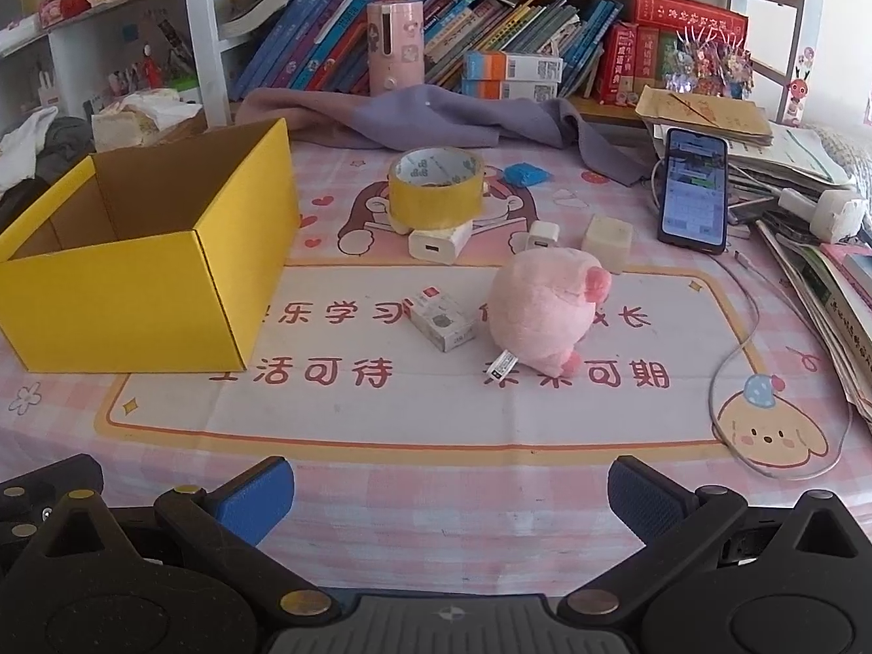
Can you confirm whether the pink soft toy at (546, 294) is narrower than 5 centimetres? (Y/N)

N

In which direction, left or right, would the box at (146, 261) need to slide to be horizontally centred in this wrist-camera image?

right

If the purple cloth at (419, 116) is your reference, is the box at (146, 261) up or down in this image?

down

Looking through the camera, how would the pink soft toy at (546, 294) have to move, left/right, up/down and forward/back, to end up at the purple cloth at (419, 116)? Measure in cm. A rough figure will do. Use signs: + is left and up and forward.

(10, 27, 30)

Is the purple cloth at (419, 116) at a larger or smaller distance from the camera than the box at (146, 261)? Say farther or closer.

farther

